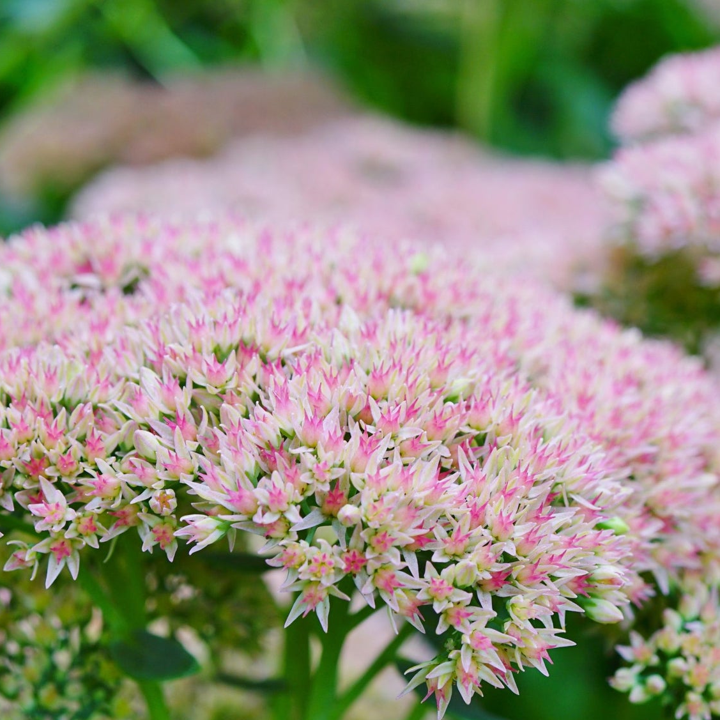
What's the depth of the pale pink flower in background at x=386, y=193 in this frame?
1. 45.7 cm 2. 22.9 cm 3. 91.0 cm
1
